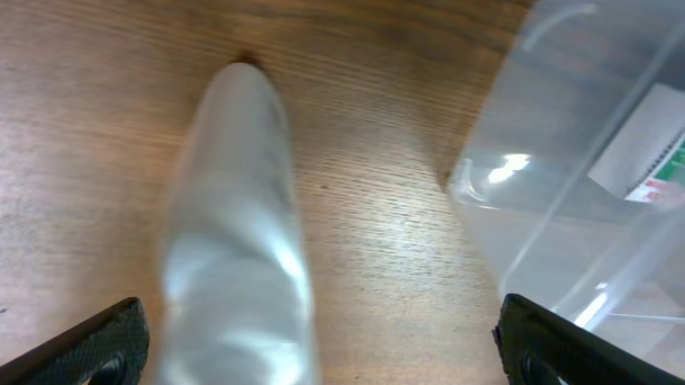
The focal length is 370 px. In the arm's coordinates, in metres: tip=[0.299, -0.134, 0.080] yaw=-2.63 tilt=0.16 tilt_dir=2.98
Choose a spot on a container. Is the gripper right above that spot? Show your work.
Container: at (580, 247)
Going straight down, the gripper lands at: (300, 153)
Gap right in the image ~ 0.181 m
Gap up in the image ~ -0.076 m
Image right, in the arm's axes = (cos(yaw), sin(yaw)) = (cos(-2.63), sin(-2.63)) = (-0.872, -0.490)
Image up, in the arm's axes = (-sin(yaw), cos(yaw)) = (0.490, -0.872)
Move = gap right * image right + gap up * image up = 0.181 * (-0.872, -0.490) + (-0.076) * (0.490, -0.872) = (-0.195, -0.022) m
Target = tip + move = (0.299, -0.134) + (-0.195, -0.022) = (0.104, -0.156) m
Length of the move = sqrt((-0.195)**2 + (-0.022)**2) = 0.196 m
Lined up (within 0.02 m)? 0.196 >= 0.02, so no
